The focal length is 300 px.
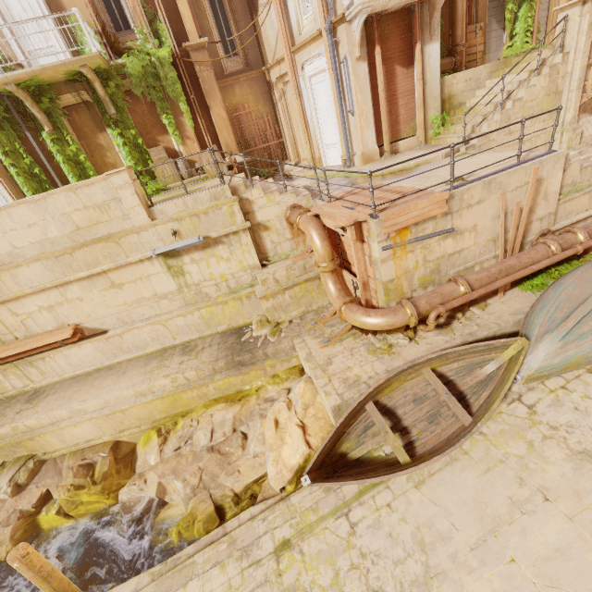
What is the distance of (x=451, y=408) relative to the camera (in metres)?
6.43

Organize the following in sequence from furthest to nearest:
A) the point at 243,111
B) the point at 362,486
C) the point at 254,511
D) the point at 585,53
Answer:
the point at 243,111 → the point at 585,53 → the point at 254,511 → the point at 362,486

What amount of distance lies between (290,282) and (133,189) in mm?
5257

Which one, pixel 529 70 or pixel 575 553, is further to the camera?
pixel 529 70

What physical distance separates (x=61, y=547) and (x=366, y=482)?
9780 mm

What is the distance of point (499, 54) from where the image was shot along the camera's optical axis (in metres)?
14.6

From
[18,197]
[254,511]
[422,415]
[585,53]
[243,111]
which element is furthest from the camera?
[243,111]

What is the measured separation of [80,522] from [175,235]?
9226 millimetres

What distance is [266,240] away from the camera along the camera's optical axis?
9.84 metres

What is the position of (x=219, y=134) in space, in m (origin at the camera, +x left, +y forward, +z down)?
(3.36, 13.02, -7.10)

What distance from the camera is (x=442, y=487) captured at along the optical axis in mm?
5766

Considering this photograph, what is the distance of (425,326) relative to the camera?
24.0 feet

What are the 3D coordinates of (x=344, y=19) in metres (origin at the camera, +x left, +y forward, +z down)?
(-1.55, 9.42, -8.79)

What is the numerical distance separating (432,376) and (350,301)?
2.62 m

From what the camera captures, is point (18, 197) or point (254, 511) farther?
point (18, 197)

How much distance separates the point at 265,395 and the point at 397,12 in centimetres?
1344

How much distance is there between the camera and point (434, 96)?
11094 mm

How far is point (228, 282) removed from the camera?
9.96m

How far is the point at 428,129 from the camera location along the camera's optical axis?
1160 cm

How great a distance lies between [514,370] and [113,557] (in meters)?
11.8

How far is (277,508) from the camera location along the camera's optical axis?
6.70 metres

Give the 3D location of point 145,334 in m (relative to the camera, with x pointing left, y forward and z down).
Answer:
(5.21, 10.26, 1.33)

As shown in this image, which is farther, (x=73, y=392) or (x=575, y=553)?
(x=73, y=392)
